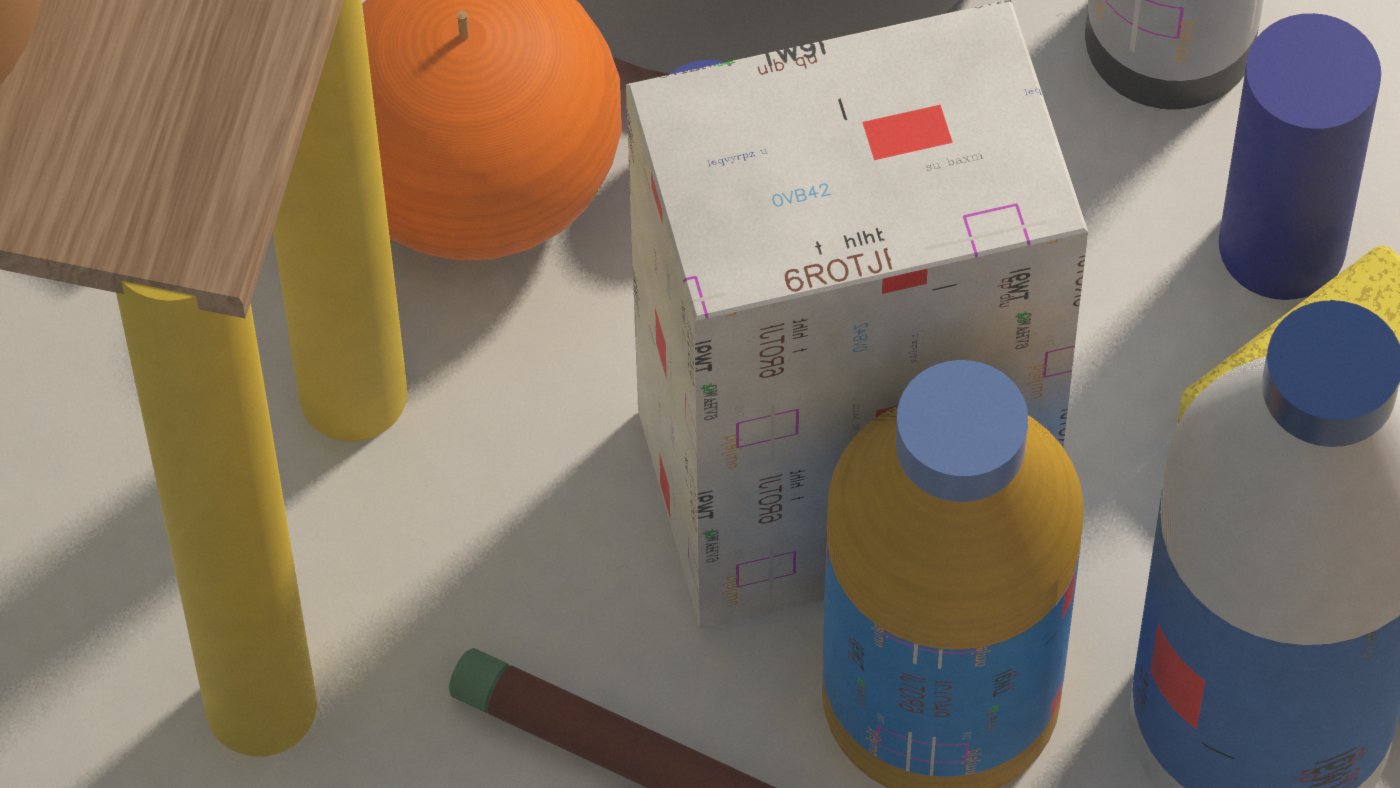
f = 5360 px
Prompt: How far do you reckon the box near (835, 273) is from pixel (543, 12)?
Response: 18 centimeters.

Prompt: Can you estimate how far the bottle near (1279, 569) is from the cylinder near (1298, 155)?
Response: 16 centimeters.

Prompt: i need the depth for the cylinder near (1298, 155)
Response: 134 centimeters.

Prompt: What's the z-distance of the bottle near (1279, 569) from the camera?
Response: 121 centimeters.

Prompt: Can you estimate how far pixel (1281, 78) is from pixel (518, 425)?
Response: 22 centimeters.

